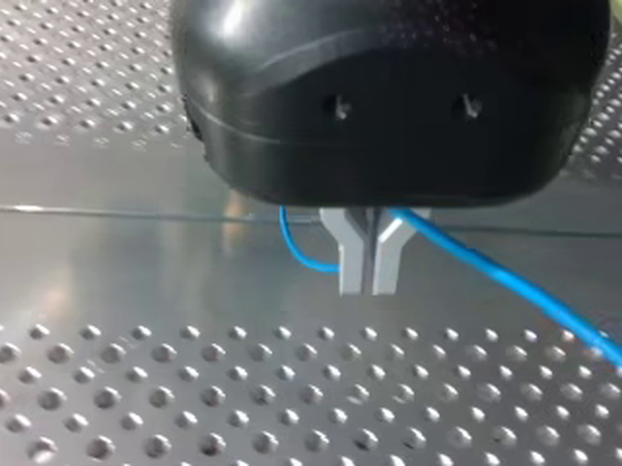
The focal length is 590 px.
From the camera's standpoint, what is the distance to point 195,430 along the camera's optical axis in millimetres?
227

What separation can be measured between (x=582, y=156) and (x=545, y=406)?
0.20 metres

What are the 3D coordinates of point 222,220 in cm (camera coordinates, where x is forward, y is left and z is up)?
(30.4, 4.5, 0.6)

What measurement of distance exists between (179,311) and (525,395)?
0.521 ft

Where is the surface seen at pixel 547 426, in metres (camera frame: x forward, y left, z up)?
(0.250, -0.102, -0.083)

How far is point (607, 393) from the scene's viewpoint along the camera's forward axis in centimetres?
26.6

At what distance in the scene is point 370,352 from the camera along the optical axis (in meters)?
0.26

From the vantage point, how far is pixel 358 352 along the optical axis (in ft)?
0.86

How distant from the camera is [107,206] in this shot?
29.9 centimetres

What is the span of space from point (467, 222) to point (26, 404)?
235mm

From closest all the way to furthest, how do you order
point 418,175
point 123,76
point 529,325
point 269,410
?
1. point 418,175
2. point 269,410
3. point 529,325
4. point 123,76

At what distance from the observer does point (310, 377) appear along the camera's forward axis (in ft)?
0.82

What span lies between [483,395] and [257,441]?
103 millimetres

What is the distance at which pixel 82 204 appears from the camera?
29.8cm

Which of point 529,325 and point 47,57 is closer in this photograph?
point 529,325

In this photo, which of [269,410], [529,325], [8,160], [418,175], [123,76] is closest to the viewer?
[418,175]

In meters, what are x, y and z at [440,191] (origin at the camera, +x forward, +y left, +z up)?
(0.092, -0.020, 0.007)

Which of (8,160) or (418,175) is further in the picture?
(8,160)

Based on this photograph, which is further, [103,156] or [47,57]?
[47,57]

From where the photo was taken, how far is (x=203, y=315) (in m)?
0.26

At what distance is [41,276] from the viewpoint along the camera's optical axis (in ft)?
0.87

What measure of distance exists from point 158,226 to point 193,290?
4.3cm

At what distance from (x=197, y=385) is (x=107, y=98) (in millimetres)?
200
